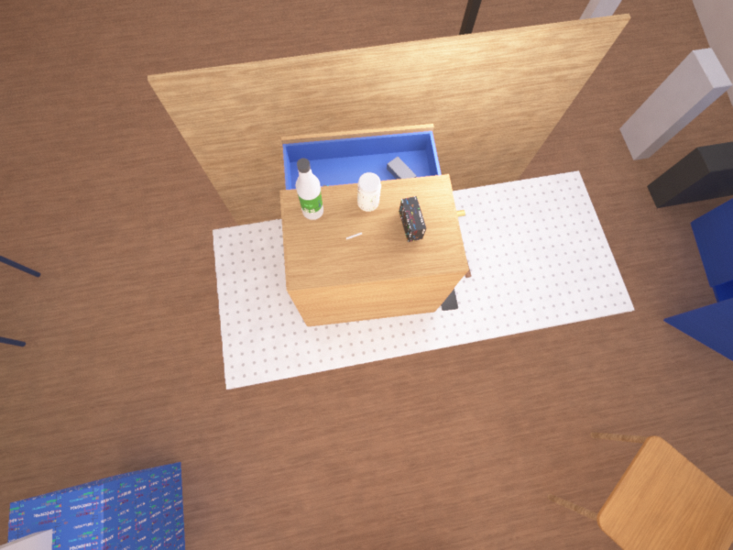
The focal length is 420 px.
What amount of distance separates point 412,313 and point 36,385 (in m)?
1.967

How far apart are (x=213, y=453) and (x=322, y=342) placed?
975 mm

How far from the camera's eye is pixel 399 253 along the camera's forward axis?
114.1cm

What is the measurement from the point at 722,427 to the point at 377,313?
2001mm

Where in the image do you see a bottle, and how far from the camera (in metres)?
[309, 191], 1.025 metres

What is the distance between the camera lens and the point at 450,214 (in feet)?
3.878

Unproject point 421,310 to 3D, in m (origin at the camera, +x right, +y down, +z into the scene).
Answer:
(0.204, 0.130, 1.531)

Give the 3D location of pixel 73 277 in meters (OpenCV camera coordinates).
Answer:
(-1.608, 0.013, 2.286)

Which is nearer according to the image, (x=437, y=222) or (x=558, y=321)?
(x=437, y=222)

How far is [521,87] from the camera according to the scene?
163.9 cm

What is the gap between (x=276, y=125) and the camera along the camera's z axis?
1572mm

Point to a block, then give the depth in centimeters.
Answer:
(399, 170), 132.3 centimeters

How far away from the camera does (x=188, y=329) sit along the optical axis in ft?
7.259

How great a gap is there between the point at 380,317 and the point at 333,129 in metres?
0.769

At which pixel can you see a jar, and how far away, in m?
(368,192), 1.074 m

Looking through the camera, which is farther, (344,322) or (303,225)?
(344,322)

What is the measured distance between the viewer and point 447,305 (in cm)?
159.4

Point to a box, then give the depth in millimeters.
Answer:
[412,219], 1095 millimeters

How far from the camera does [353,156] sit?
1.369 metres

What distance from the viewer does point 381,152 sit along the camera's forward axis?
1.369 m

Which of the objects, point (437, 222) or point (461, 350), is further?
point (461, 350)
